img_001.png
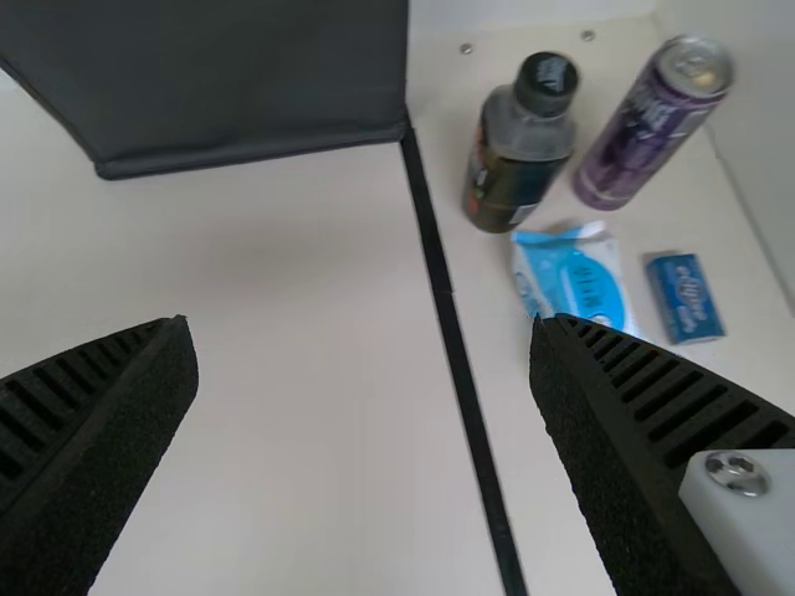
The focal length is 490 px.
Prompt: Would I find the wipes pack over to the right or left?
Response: Right.

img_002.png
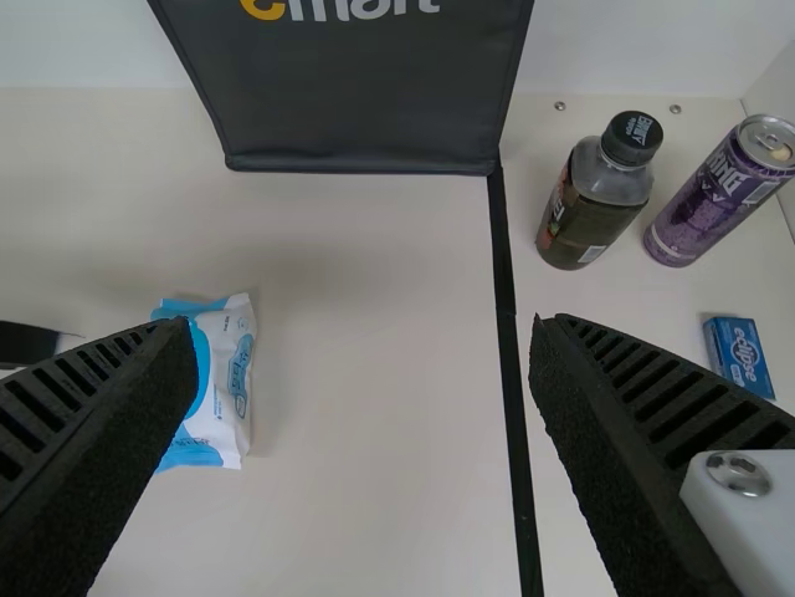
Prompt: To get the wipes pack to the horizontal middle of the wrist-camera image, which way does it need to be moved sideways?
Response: Right.

